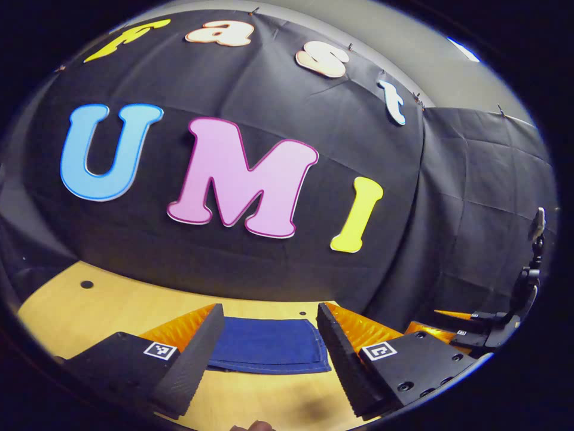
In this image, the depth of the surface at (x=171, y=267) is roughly 490 mm.
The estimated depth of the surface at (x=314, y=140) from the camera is 481 mm.
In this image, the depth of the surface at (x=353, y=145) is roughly 530 mm.
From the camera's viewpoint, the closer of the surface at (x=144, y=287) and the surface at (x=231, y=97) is the surface at (x=231, y=97).
